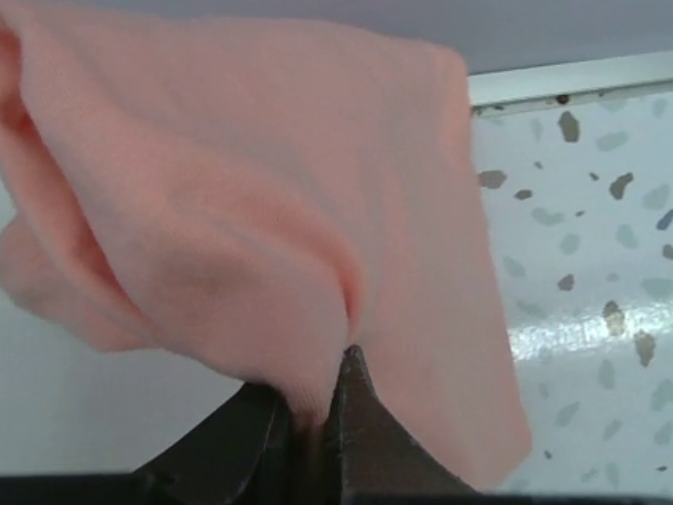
Input: What's the distance from my viewpoint to the spot at column 580, row 60? Roughly is fine.
Output: 379mm
Input: Is the separation between the spot at column 154, row 430 and the camera under 500mm? Write 1 for yes and 0 for no.
Output: 1
Input: How much is the distance from the spot at column 670, row 343 to the spot at column 201, row 455? Roughly is fine.
Output: 344mm
Input: Which of the spot at column 182, row 472 and the spot at column 670, row 343 is the camera farther from?
Output: the spot at column 670, row 343
Input: If you stretched a string from the spot at column 154, row 430 straight to the spot at column 580, row 60, how long would it be? Roughly is fine.
Output: 329mm
Input: Can you tell me whether the spot at column 125, row 198 or the spot at column 201, row 455 is closer to the camera?
Output: the spot at column 201, row 455
